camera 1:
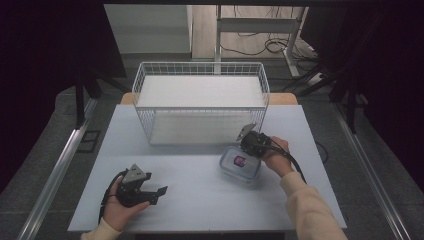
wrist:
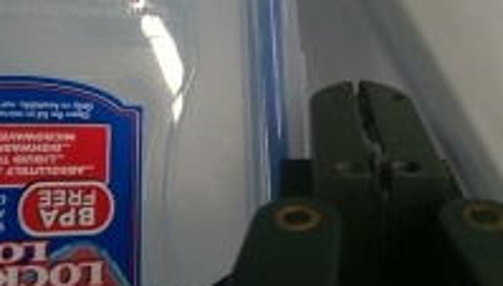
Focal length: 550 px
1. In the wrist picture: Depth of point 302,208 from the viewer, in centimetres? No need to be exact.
7 centimeters
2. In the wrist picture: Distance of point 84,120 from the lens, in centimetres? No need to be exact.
12 centimeters
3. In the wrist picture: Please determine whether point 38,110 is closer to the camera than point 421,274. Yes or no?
no
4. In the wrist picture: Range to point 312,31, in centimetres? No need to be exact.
16 centimeters
